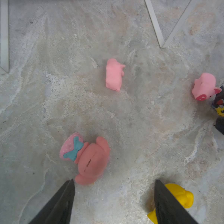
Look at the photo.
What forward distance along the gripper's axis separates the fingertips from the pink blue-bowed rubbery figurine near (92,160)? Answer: about 4.7 centimetres
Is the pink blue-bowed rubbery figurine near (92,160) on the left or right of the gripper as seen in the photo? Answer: left
